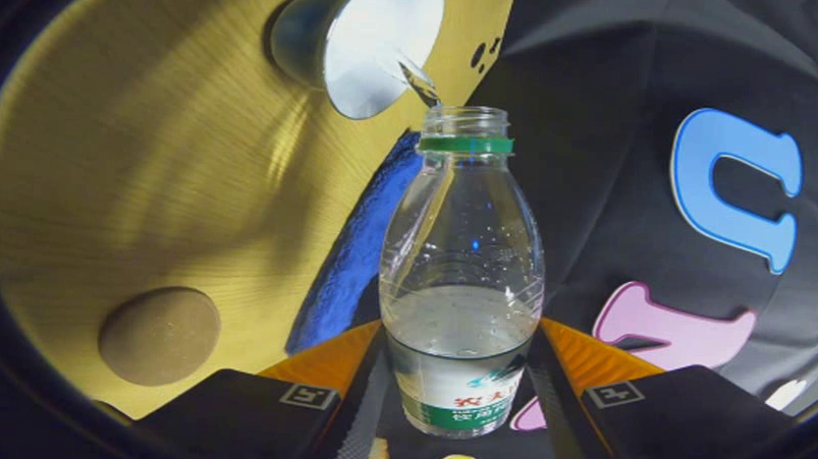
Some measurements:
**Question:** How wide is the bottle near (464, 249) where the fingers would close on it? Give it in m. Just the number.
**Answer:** 0.058

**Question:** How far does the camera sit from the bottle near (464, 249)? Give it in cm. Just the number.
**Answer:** 10.5

